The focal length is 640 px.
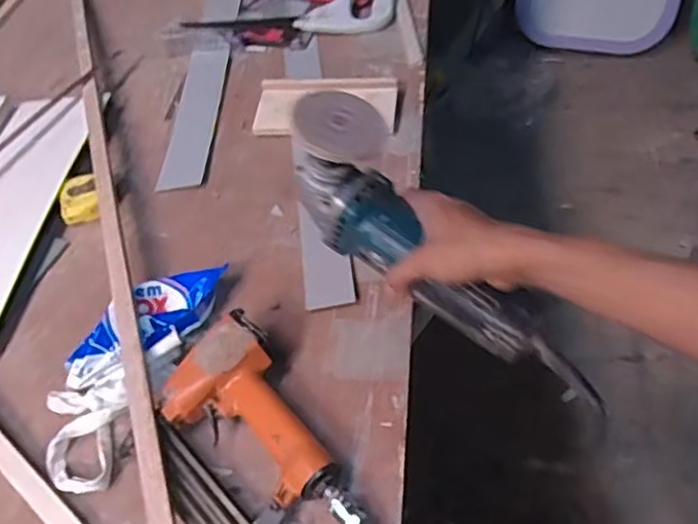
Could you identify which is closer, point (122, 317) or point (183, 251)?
point (122, 317)

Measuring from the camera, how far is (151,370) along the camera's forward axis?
2.137 ft

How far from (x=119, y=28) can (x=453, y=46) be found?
1321 millimetres

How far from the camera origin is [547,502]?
4.508 ft

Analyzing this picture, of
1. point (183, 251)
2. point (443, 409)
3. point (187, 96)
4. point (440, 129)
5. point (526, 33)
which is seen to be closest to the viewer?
point (183, 251)

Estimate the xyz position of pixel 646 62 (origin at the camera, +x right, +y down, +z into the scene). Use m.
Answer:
(1.063, -0.714, 2.258)

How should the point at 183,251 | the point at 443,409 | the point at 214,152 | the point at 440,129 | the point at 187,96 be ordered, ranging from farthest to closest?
the point at 440,129 → the point at 443,409 → the point at 187,96 → the point at 214,152 → the point at 183,251

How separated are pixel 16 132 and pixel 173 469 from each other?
1.964ft

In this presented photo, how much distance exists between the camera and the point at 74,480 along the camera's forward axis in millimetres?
596

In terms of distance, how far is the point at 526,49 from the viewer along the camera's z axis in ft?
7.45

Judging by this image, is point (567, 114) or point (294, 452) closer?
point (294, 452)

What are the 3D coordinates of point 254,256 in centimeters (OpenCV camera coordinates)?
(-11.5, -0.7, 77.4)

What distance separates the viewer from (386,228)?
523 mm

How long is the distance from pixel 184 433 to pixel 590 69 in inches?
83.65

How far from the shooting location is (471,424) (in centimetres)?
145.4

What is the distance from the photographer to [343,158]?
1.623 ft

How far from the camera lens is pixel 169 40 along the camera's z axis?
106.4cm

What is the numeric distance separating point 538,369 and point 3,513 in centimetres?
115.6

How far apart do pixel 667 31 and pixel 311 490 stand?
232.0 centimetres

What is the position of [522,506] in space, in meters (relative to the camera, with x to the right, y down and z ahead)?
(0.383, 0.537, 1.372)

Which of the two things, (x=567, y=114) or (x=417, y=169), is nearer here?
(x=417, y=169)

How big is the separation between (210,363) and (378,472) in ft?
0.62

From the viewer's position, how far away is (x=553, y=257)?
1.462 ft
